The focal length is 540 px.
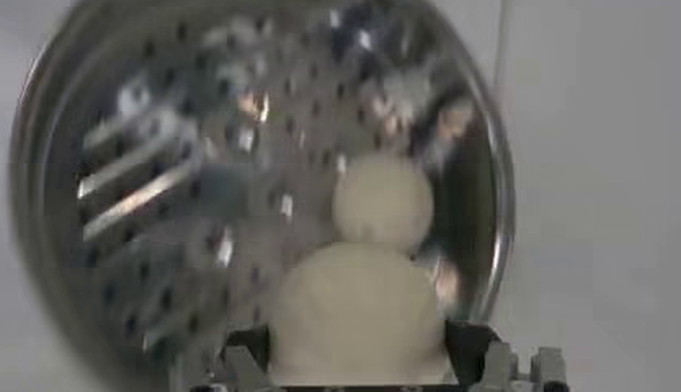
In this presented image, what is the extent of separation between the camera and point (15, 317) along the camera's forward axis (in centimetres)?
42.3

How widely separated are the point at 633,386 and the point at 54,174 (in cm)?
65.7

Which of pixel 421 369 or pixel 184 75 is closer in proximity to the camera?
pixel 421 369

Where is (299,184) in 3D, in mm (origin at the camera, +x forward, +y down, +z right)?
(381, -8, -29)

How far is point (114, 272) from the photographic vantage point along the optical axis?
32.3 cm

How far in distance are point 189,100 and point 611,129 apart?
552mm

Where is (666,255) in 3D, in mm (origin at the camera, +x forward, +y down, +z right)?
(687, 77, 418)

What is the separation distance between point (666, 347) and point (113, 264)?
65.8 centimetres

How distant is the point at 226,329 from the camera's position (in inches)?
13.66

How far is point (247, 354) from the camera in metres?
0.185

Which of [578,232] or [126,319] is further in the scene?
[578,232]

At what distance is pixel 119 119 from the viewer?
336 mm

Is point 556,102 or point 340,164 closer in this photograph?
point 340,164

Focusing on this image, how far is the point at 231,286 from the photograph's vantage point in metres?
0.352

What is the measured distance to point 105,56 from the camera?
1.070 feet

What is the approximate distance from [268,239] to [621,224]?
1.650 ft

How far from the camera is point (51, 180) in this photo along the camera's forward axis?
12.18 inches
